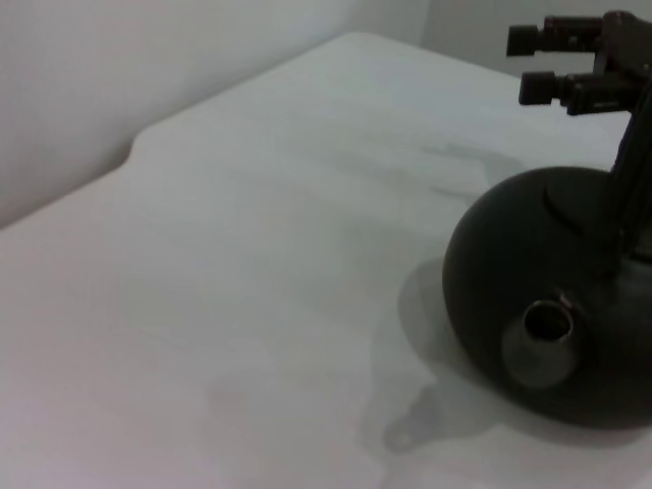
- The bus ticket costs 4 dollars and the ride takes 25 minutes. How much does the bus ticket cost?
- The bus ticket costs 4 dollars.
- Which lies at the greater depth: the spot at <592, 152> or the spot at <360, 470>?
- the spot at <592, 152>
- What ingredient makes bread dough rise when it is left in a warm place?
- Yeast
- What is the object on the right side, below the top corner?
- A rounded black vessel with a short spout
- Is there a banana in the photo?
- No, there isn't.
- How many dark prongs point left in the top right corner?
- There are two prongs.
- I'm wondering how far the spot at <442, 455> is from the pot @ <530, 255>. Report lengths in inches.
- about 4 inches
